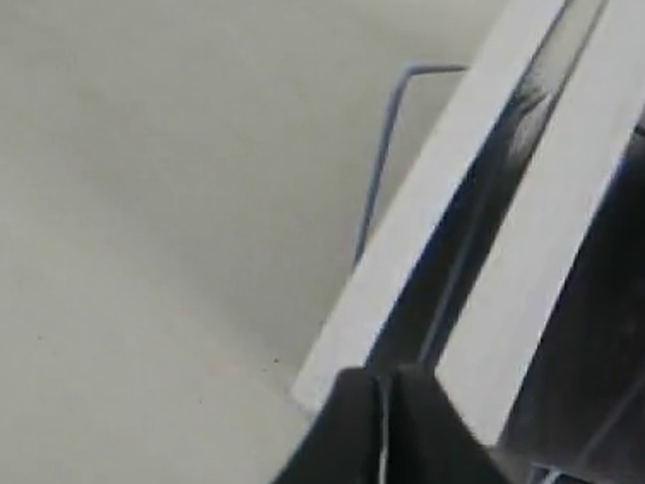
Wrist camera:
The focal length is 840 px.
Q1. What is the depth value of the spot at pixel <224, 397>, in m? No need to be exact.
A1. 0.39 m

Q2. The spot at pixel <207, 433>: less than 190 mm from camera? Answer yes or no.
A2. no

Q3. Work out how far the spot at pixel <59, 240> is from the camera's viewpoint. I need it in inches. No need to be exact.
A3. 16 in

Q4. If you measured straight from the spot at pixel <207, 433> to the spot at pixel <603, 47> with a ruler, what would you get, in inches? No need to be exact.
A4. 10 in

